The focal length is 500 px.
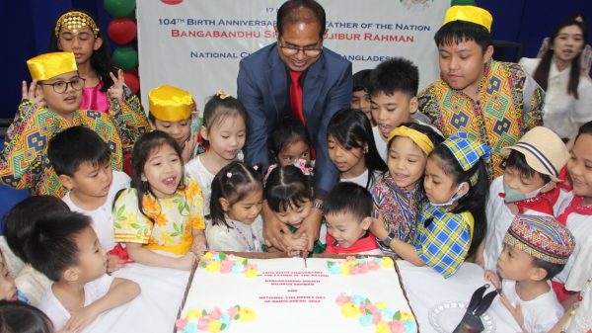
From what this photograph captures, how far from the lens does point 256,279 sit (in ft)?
5.88

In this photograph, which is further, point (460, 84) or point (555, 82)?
point (555, 82)

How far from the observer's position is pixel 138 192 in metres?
2.12

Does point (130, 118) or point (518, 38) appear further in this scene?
point (518, 38)

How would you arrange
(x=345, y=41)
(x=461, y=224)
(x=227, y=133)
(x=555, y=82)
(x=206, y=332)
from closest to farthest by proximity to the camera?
(x=206, y=332) < (x=461, y=224) < (x=227, y=133) < (x=555, y=82) < (x=345, y=41)

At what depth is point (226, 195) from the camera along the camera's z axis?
88.5 inches

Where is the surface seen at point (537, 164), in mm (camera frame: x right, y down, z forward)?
(980, -8, 2025)

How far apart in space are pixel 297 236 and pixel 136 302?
0.76 metres

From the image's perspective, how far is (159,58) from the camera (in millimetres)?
4793

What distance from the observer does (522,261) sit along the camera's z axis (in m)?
1.81

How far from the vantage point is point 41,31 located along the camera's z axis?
477cm

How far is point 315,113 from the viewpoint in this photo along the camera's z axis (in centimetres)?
272

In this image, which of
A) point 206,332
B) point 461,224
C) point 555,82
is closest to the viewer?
point 206,332

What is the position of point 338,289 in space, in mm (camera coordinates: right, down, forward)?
(150, 429, 1746)

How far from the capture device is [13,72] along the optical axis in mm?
5043

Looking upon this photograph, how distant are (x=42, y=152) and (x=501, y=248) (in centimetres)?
222

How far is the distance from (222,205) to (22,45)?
12.7ft

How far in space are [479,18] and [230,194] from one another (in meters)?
1.55

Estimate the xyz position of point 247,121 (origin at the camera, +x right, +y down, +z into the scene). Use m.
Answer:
(-0.26, -0.24, 2.65)

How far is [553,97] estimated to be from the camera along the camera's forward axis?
3662mm

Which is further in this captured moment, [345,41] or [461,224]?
[345,41]

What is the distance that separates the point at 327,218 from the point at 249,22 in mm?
3073

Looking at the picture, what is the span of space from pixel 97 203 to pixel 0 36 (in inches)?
140
